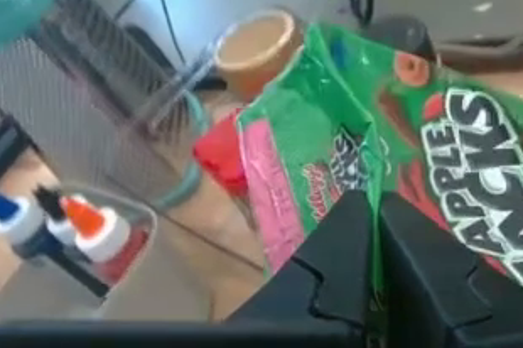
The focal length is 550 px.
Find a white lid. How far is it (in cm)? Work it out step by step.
Pixel: (100, 247)
Opposite edges: (87, 256), (122, 218)
Size in the image = √((122 - 87)² + (256 - 218)²) = 52 px
True size ≈ 2.8 cm
Depth = focal length × true size / size in the image = 550 × 2.8 / 52 = 29.6 cm
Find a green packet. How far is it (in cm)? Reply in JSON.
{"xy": [370, 120], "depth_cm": 12.3}
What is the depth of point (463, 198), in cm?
11.5
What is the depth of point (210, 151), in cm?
34.3
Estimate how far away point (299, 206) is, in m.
0.117
